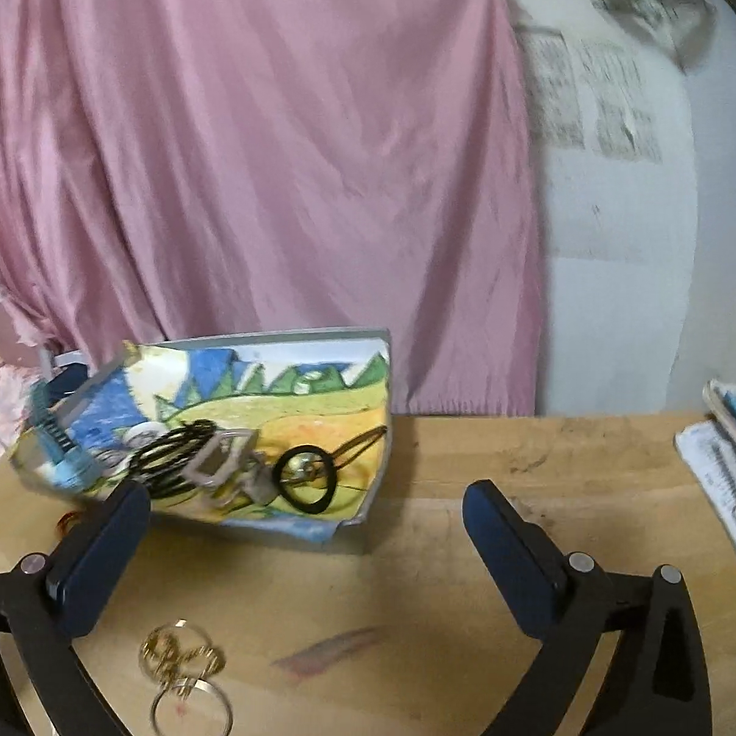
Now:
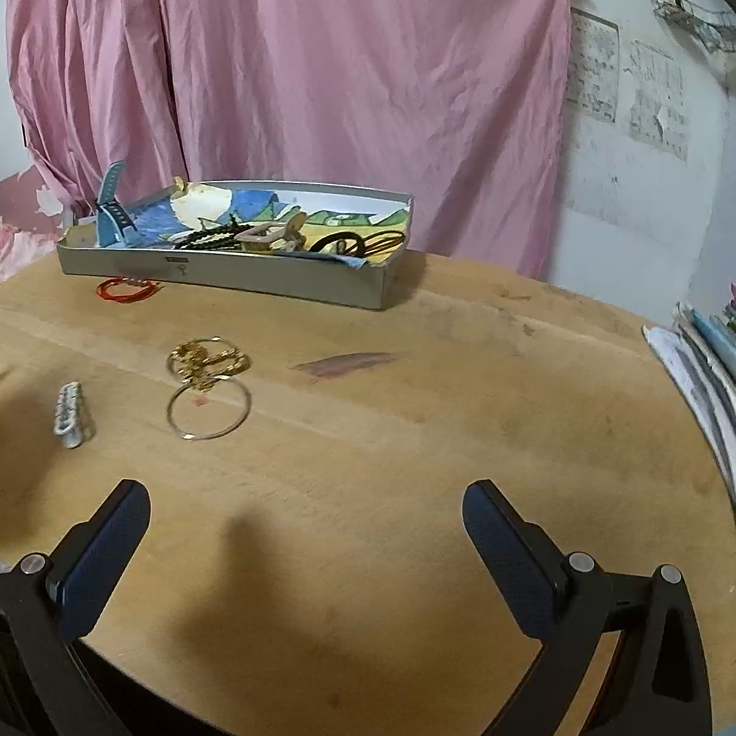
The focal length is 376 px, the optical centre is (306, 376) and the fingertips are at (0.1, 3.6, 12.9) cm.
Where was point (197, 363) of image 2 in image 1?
[170, 661]
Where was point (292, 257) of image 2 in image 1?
[251, 527]
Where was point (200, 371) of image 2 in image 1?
[175, 671]
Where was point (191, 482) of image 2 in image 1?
out of view
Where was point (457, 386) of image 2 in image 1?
[457, 657]
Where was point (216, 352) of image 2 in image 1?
[187, 645]
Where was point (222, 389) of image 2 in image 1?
[201, 697]
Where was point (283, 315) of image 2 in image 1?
[257, 576]
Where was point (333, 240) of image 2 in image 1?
[298, 453]
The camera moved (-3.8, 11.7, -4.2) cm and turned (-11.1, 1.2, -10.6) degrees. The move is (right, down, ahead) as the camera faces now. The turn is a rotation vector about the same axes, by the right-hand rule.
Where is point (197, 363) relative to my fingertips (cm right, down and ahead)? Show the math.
In image 1: (170, 661)
Lens distortion: too large to triangulate
Estimated depth ≈ 22.2 cm
Right of the camera ≈ -6.6 cm
Down from the camera ≈ -0.8 cm
Offset = (right, down, depth) − fingertips = (-6.6, -0.8, 22.2) − (0.1, 3.6, 12.9) = (-6.7, -4.4, 9.3) cm
If I closed now, would that point be between the fingertips? no
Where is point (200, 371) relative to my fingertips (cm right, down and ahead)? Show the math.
In image 1: (175, 671)
Lens distortion: too large to triangulate
Estimated depth ≈ 21.6 cm
Right of the camera ≈ -6.3 cm
Down from the camera ≈ -0.3 cm
Offset = (right, down, depth) − fingertips = (-6.3, -0.3, 21.6) − (0.1, 3.6, 12.9) = (-6.4, -3.9, 8.7) cm
If I closed now, would that point be between the fingertips? no
